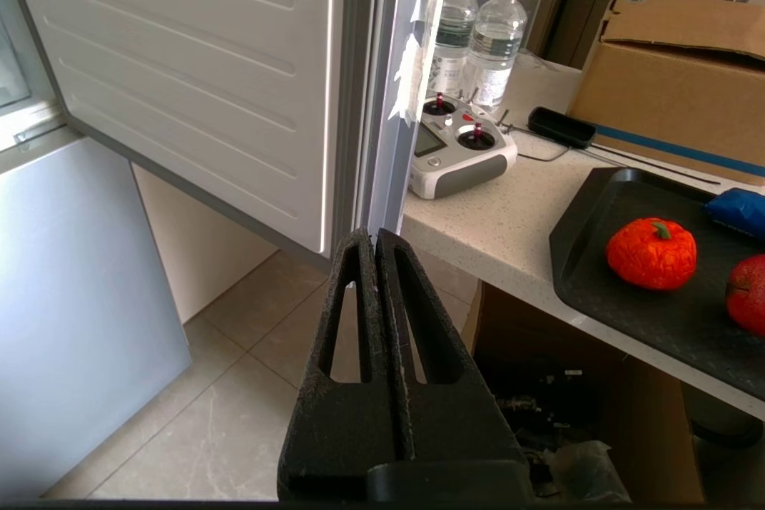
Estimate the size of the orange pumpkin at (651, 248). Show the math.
Actual size ≈ 7.3 cm
Edges: (651, 217), (651, 289)
Apparent size = 289 - 217 = 72 px
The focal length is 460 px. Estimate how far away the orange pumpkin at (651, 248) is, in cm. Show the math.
Depth = focal length × actual size / apparent size = 460 × 7.3 / 72 = 46.6 cm
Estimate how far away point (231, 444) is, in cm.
117.0
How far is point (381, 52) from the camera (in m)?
0.35
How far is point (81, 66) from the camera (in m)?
0.57
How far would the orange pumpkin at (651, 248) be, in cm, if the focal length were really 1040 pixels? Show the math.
Depth = focal length × actual size / apparent size = 1040 × 7.3 / 72 = 105.4 cm
